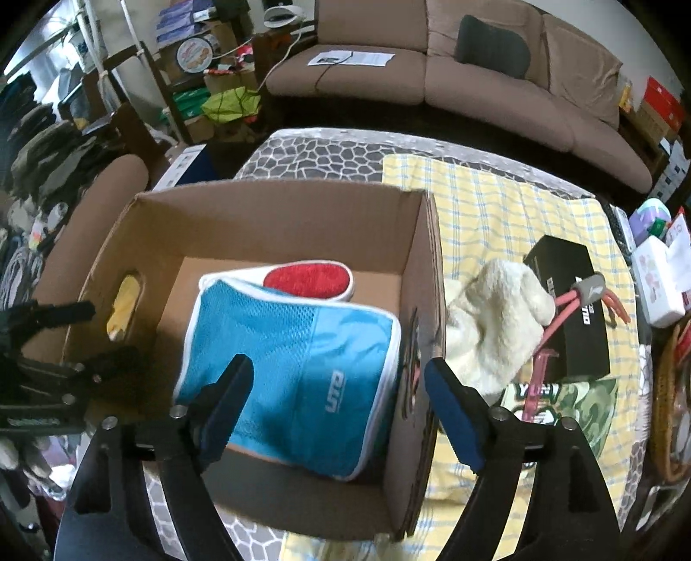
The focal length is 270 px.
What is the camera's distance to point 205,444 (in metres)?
0.063

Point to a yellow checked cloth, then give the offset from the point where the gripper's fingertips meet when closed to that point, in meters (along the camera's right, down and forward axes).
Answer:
[496, 207], offset (0.256, -0.166, 0.237)

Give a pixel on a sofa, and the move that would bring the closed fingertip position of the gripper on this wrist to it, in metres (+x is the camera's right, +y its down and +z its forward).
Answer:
(475,85), offset (0.495, -0.770, 0.534)

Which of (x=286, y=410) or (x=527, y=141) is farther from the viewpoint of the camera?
(x=527, y=141)

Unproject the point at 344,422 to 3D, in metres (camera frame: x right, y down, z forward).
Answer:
(0.005, 0.124, 0.223)

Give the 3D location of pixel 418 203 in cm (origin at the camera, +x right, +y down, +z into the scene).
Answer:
(6.7, -7.1, 21.1)

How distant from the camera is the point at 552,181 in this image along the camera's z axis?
1.339ft

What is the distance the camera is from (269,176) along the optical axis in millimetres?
437

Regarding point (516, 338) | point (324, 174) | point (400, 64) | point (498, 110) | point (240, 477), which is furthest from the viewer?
point (400, 64)

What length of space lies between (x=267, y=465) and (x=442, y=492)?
183mm

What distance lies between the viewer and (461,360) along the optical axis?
9.79 inches

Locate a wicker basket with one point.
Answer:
(664, 388)

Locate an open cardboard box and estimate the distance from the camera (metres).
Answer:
(276, 199), 0.239 metres

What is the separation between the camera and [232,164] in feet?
3.681

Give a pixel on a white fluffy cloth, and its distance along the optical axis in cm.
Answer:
[496,319], 20.2 cm

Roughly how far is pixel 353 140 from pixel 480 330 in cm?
42.1

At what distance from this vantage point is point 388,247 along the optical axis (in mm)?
275

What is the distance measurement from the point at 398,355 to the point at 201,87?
1.688 metres

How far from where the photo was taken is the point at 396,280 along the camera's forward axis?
317 millimetres

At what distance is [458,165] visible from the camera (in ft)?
1.395

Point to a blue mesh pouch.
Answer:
[293,354]

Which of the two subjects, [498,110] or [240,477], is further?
[498,110]

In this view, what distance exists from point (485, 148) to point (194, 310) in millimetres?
1064
